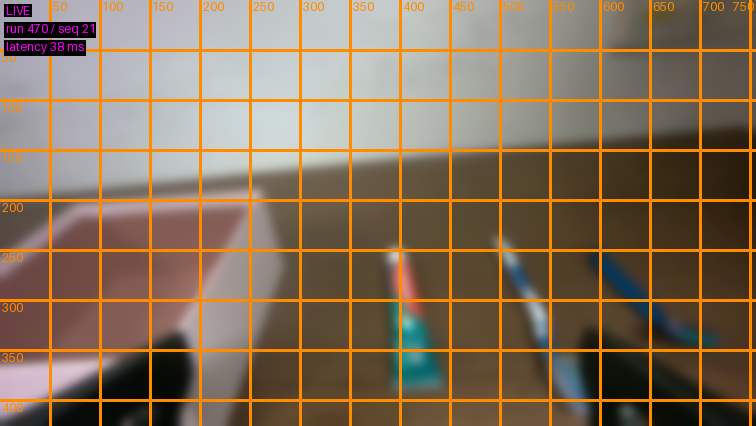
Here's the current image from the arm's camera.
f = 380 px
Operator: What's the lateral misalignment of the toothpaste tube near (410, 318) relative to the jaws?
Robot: 2.7 centimeters right.
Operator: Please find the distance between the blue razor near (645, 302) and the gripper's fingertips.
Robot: The fingertips are 30.2 centimeters from the blue razor near (645, 302).
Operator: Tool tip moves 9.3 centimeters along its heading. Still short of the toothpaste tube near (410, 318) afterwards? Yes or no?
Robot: yes
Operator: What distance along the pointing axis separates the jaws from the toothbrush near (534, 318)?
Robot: 16.4 centimeters.
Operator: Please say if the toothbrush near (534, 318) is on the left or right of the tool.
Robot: It's right for the toothbrush near (534, 318).
